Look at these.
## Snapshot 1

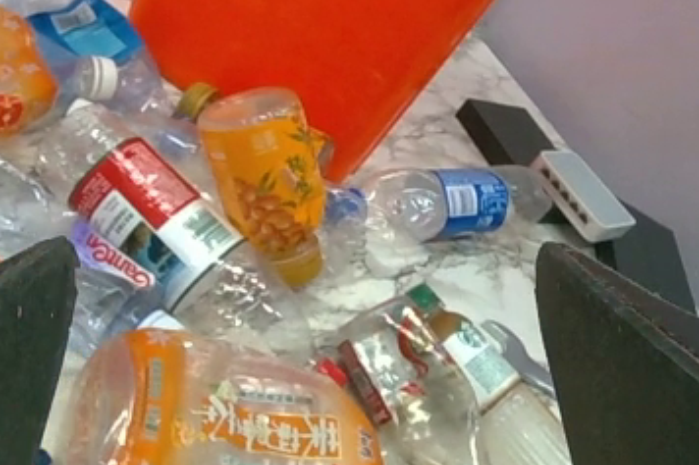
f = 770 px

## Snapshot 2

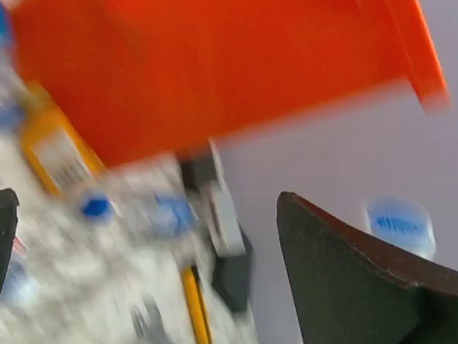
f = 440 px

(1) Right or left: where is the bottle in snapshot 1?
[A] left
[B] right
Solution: [A]
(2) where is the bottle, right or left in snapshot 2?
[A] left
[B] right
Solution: [A]
